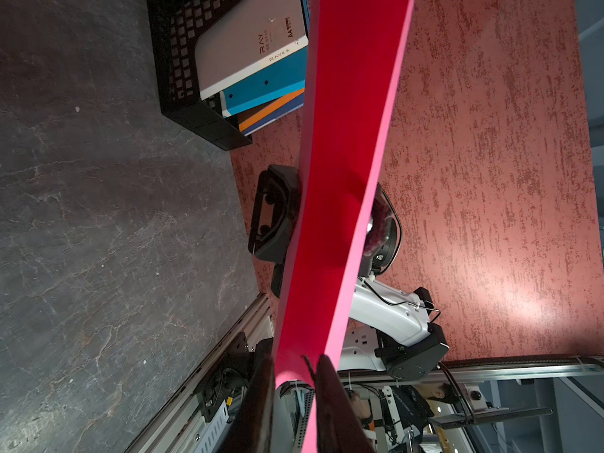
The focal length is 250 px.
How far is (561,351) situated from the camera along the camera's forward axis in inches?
28.70

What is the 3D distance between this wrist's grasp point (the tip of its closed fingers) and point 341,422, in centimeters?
3.3

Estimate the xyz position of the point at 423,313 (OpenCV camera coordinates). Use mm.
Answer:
(181, 121, 387)

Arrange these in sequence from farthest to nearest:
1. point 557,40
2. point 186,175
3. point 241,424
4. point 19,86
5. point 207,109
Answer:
point 557,40 > point 186,175 > point 207,109 > point 19,86 > point 241,424

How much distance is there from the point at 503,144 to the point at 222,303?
0.82 meters

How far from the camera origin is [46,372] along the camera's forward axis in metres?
0.26

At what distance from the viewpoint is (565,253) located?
0.70 m

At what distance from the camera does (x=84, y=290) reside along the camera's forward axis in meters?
0.31

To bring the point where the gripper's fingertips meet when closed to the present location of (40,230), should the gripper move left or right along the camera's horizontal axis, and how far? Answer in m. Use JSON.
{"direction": "left", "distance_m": 0.287}

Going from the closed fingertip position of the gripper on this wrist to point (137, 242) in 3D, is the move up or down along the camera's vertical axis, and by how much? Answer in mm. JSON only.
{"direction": "up", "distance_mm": 26}

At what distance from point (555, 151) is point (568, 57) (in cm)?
21.1

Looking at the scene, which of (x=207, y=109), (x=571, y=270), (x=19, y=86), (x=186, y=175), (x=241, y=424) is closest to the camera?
(x=241, y=424)

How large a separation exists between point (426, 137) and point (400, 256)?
1.067ft

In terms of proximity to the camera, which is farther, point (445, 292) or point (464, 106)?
point (445, 292)

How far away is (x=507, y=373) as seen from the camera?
28.95 inches

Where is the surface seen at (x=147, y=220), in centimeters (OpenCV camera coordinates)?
(-26.1, -1.0, 42.3)

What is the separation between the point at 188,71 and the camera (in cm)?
49.3

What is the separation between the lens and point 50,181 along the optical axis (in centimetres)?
29.1

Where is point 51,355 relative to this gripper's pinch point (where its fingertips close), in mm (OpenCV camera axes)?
(-266, 80, 170)

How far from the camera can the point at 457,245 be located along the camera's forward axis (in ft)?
2.43

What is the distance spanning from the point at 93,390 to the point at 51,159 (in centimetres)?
26.4

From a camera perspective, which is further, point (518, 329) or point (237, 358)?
point (518, 329)

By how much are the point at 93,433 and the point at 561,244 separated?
103.6 centimetres

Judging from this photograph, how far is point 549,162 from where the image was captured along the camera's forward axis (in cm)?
67.8

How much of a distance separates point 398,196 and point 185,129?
590 mm

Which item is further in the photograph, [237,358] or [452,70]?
[452,70]

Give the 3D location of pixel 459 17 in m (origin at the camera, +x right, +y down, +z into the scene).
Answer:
(0.411, -0.513, 0.673)
